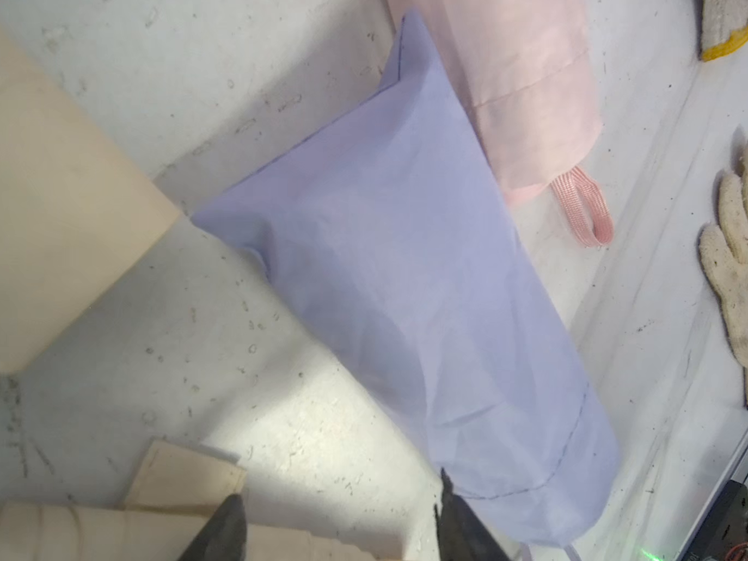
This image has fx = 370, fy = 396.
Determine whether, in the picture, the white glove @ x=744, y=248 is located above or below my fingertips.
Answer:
Above.
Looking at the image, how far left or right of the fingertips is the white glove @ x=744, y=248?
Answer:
28.7 cm to the right.
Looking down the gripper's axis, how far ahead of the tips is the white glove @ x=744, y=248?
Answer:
About 19.3 cm.
